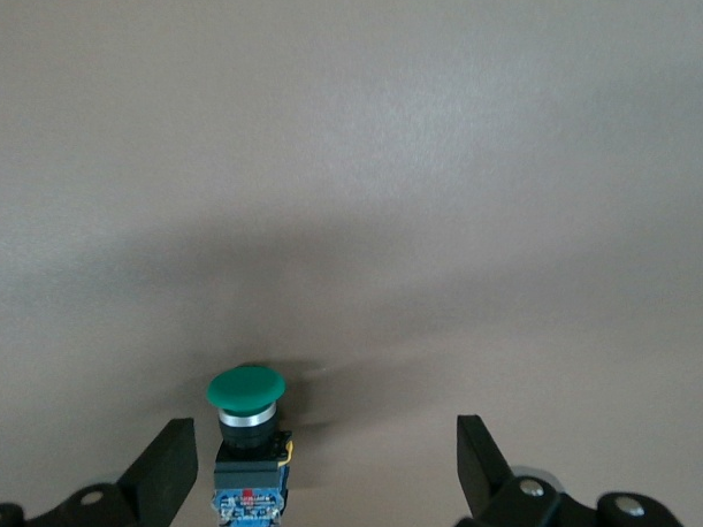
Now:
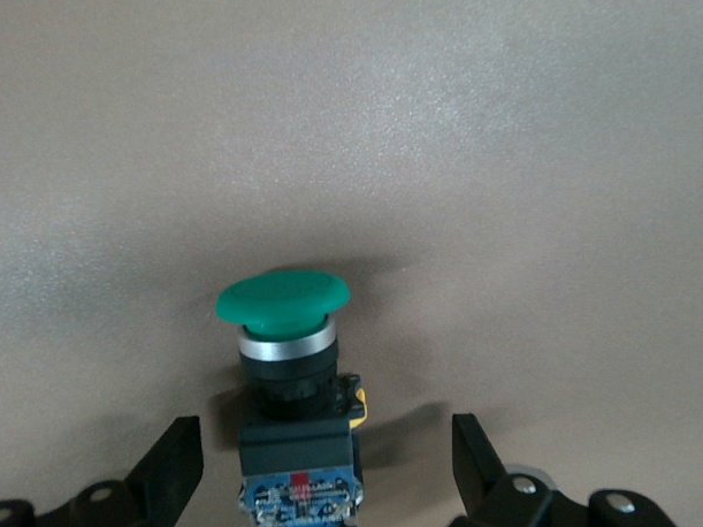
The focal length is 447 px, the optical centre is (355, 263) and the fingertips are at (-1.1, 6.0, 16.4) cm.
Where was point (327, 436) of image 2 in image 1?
[265, 470]
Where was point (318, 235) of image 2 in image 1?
[273, 342]
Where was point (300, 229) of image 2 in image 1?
[262, 337]
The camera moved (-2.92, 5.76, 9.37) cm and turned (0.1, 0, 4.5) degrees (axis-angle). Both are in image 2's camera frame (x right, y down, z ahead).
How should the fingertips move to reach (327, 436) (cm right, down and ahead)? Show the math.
In image 1: (265, 470)
Lens distortion: small
Corrected for the turn = (265, 470) rotated by (-0.1, 0, -4.5) degrees = (281, 477)
Parallax in x = 281 - 327 = -46 px
Pixels from centre = 281 - 355 = -74 px
Depth = (focal length * move right - pixels from centre * move ahead) / parallax = (447 * (-2.92) - (-74) * 9.37) / (-46) = (-1305.24 - (-693.38)) / (-46) = -611.86 / (-46) = 13.3 cm
Right of the camera = (x - centre x) * depth / focal length = (327 - 355) * 13.3 / 447 = -0.8 cm
Down from the camera = (y - centre y) * depth / focal length = (436 - 263) * 13.3 / 447 = 5.1 cm
Offset = (right, down, depth) - fingertips = (-0.8, 5.1, 13.3) - (-1.1, 6.0, 16.4) = (0.3, -0.9, -3.1) cm
If I closed now, would that point be between the fingertips? maybe
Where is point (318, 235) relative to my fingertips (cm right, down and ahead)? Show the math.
In image 1: (273, 342)
Lens distortion: small
Corrected for the turn = (273, 342) rotated by (-0.1, 0, -4.5) degrees = (279, 349)
Parallax in y = 349 - 235 = 114 px
Pixels from centre = 349 - 263 = 86 px
Depth = (focal length * move down - pixels from centre * move ahead) / parallax = (447 * 5.76 - 86 * 9.37) / 114 = (2574.72 - 805.82) / 114 = 1768.9 / 114 = 15.5 cm
Right of the camera = (x - centre x) * depth / focal length = (318 - 355) * 15.5 / 447 = -1.3 cm
Down from the camera = (y - centre y) * depth / focal length = (235 - 263) * 15.5 / 447 = -1.0 cm
Offset = (right, down, depth) - fingertips = (-1.3, -1.0, 15.5) - (-1.1, 6.0, 16.4) = (-0.2, -7.0, -0.9) cm
If I closed now, would that point be between the fingertips? no
